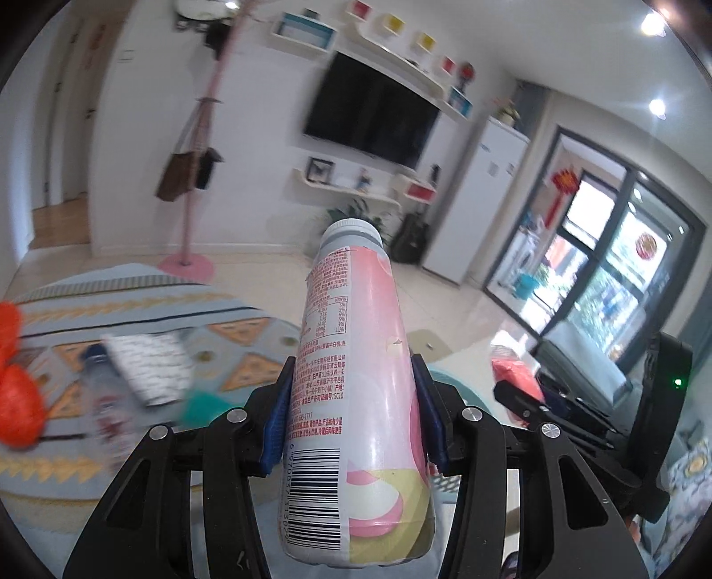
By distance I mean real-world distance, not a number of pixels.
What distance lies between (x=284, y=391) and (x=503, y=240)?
3.03 metres

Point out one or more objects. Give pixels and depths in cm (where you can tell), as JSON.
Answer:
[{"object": "clear bottle", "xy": [107, 401]}, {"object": "dotted white wrapper", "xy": [151, 365], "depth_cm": 19.2}, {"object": "patterned rug", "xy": [133, 307], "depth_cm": 24.0}, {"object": "orange plastic bag", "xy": [18, 401]}, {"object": "pink drink bottle", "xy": [356, 378], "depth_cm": 8.8}]

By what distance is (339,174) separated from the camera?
1.86 m

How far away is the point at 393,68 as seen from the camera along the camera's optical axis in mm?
1459

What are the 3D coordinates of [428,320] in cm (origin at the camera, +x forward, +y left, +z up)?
(197.7, -54.1, -18.1)

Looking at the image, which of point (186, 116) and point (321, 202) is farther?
point (321, 202)

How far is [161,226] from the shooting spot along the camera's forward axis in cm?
134.8

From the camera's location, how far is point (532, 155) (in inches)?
82.70

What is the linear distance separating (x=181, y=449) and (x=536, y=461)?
10.6cm

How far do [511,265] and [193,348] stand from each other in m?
3.66

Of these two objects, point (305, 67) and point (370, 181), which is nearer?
point (305, 67)

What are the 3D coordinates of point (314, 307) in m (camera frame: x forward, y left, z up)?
(0.119, 0.018, -0.005)

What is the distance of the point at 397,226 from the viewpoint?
2484mm

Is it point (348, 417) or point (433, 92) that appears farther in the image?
point (433, 92)

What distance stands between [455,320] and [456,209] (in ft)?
3.41

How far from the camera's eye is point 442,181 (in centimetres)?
242.4

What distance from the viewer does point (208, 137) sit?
1.08 metres

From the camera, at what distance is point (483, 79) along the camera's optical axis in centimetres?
180.1
